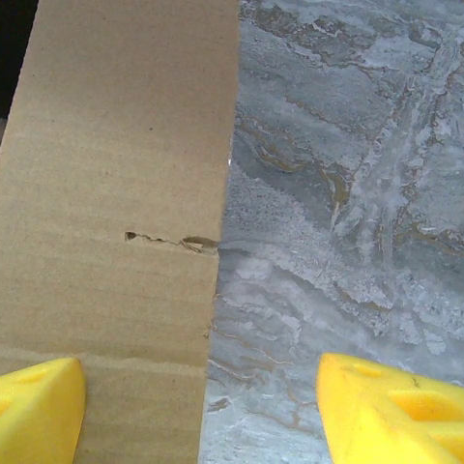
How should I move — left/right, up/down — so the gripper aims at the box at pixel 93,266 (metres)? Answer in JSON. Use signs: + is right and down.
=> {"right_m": -0.028, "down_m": -0.022}
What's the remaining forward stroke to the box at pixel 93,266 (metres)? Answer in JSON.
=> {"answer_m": 0.016}
